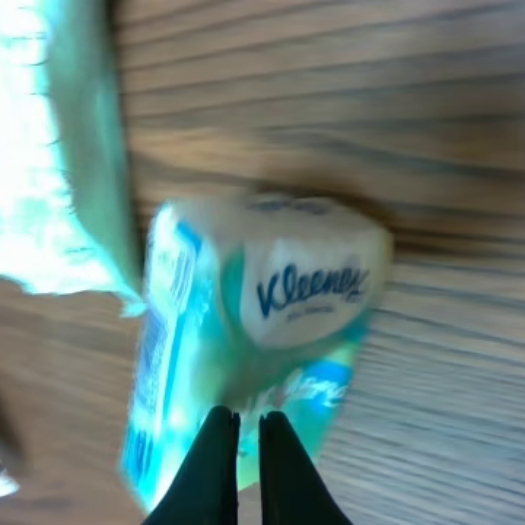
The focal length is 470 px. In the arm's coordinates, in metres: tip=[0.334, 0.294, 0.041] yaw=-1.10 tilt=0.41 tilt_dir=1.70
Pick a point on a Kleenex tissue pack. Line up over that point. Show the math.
Kleenex tissue pack: pixel (269, 263)
Where the gripper would land: (326, 335)
Gap right in the picture ≈ -0.002 m
Gap up in the picture ≈ 0.034 m
Picture right, in the arm's axes = (cos(yaw), sin(yaw)) = (cos(-1.10), sin(-1.10)) = (0.454, -0.891)
Picture up, in the arm's axes = (-sin(yaw), cos(yaw)) = (0.891, 0.454)
Move = gap right × picture right + gap up × picture up = -0.002 × (0.454, -0.891) + 0.034 × (0.891, 0.454) = (0.029, 0.017) m
Target = tip + move = (0.334, 0.294) + (0.029, 0.017) = (0.363, 0.311) m
Length of the move = √(0.029² + 0.017²) = 0.034 m
Lined up to begin with (within 0.02 m)? 0.034 ≥ 0.02, so no
